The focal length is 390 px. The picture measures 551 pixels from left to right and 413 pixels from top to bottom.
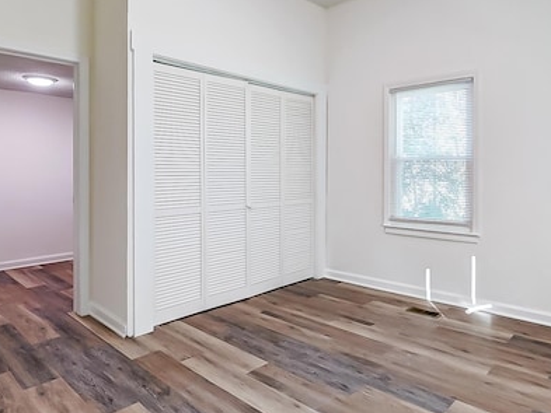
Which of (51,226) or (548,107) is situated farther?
(51,226)

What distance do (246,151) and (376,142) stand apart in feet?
4.34

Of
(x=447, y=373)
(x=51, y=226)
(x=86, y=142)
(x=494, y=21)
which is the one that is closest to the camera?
(x=447, y=373)

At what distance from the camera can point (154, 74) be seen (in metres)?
3.15

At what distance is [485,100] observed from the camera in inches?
120

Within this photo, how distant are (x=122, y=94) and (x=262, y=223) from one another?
1.72m

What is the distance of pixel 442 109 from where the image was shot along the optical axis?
3.44 metres

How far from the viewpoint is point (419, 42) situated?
137 inches

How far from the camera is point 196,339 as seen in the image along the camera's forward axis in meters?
3.04

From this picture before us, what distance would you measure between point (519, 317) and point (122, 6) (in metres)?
3.91

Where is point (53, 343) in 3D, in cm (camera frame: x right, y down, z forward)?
(-152, 95, 310)

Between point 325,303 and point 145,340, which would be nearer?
point 145,340

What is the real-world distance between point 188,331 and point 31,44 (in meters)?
2.50

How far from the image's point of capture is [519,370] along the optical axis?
7.51 feet

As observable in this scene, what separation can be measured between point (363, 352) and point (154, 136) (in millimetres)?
2210

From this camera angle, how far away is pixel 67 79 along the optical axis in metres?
4.96

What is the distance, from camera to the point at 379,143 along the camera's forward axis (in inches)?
153

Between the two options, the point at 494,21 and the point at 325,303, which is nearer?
the point at 494,21

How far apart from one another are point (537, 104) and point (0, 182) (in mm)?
6387

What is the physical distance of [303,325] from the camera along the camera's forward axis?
321 cm

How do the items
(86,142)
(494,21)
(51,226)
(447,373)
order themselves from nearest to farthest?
(447,373), (494,21), (86,142), (51,226)

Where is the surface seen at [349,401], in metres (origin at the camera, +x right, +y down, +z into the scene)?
(0.41, 1.03, 2.14)

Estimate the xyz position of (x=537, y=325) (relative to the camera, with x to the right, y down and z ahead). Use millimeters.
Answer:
(2038, 926, 2886)
